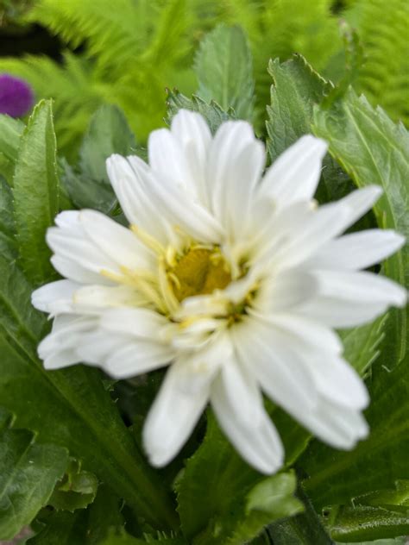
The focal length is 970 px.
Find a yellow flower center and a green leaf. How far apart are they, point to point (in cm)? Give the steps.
Yellow flower center: at (199, 272), depth ~ 23.0 cm
Green leaf: at (35, 192), depth ~ 27.9 cm
Gap in the image plane ~ 5.3 cm
Depth gap = 27.9 - 23.0 = 4.9 cm
Distance = sqrt(gap in the image plane**2 + depth gap**2) = sqrt(5.3**2 + 4.9**2) = 7.2 cm
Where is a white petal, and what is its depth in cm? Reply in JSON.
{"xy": [234, 174], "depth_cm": 21.9}
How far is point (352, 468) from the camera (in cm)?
26.6
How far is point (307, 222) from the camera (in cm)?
20.7
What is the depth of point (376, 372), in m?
0.27
